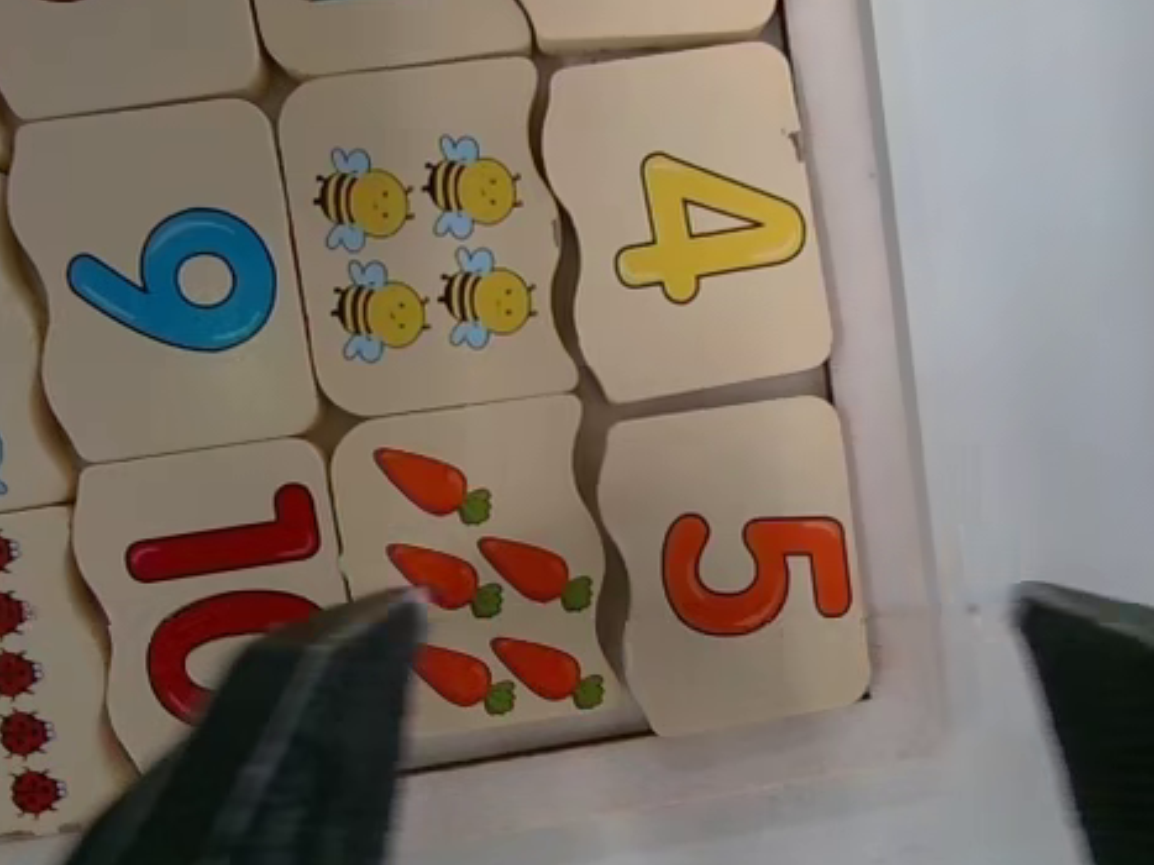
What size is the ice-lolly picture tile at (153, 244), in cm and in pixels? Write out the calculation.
Physical size ~ 3.5 cm
Edges: (132, 113), (187, 447)
Size in the image = sqrt((187 - 132)**2 + (447 - 113)**2) = 338 px
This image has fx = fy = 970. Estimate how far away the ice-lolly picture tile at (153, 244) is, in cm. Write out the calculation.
Depth = focal length * physical size / size in the image = 970 * 3.5 / 338 = 10.0 cm
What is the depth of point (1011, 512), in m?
0.12
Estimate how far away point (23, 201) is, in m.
0.10
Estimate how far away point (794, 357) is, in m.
0.11
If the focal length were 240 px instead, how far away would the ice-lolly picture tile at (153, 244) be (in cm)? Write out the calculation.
Depth = focal length * physical size / size in the image = 240 * 3.5 / 338 = 2.5 cm
